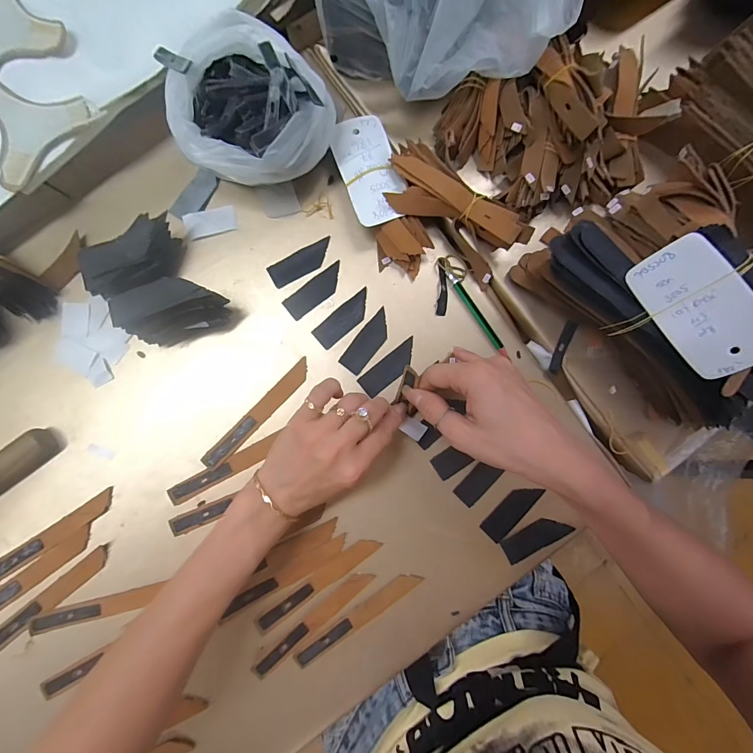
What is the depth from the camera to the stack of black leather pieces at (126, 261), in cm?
31.2
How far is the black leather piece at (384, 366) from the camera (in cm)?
33.7
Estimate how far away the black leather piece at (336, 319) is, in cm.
33.7
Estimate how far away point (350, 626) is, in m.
0.315
